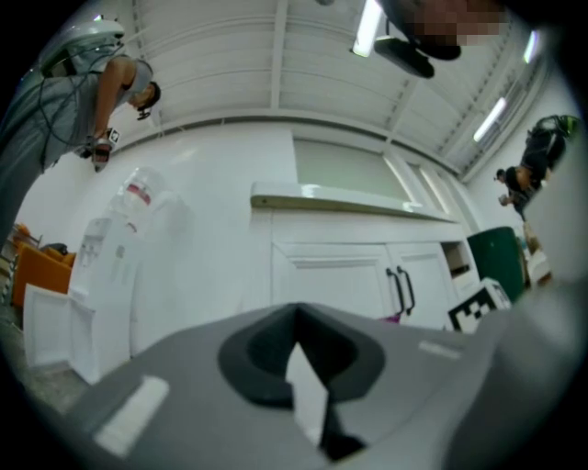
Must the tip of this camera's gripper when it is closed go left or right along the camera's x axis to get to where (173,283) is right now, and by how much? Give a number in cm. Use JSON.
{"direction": "left", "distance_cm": 69.9}

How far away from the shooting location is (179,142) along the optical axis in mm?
1244

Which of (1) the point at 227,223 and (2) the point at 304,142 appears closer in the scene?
(1) the point at 227,223

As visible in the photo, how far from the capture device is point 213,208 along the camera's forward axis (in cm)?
86.5

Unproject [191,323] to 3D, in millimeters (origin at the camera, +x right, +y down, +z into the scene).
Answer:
(-533, 452, 534)

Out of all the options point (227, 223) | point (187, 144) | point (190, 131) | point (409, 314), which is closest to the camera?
point (409, 314)

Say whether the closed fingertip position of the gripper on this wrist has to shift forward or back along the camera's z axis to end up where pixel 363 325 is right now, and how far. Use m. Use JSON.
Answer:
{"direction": "back", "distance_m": 0.041}

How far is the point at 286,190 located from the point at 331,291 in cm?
23.6

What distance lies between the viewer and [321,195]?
0.315 m

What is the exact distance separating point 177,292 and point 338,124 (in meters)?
2.676

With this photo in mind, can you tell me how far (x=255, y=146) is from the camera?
127.0 centimetres

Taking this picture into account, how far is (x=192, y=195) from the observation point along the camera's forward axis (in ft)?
2.940

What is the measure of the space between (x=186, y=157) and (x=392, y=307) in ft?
6.202

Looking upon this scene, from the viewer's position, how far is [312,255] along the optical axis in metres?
0.282

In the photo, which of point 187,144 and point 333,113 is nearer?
point 187,144

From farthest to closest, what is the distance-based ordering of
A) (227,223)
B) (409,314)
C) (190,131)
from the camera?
(190,131) > (227,223) > (409,314)

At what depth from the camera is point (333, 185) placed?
52.60 inches

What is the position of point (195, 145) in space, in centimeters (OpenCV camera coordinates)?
(-116.3, -104.3, 121.8)

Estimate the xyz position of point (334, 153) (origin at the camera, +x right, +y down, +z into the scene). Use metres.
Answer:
(0.524, -1.100, 1.661)

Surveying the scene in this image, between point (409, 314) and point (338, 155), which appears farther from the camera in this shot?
point (338, 155)

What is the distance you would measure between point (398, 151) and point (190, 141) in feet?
10.373

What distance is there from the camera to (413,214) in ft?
1.243

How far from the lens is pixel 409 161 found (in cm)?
199.1

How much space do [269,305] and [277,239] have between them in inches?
5.15

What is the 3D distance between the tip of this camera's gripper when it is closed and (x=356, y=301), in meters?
0.202

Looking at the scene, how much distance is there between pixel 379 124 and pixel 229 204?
8.589 feet

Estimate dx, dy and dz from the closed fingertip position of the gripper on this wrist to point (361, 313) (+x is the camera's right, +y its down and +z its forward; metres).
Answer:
(0.126, 0.106, 0.134)
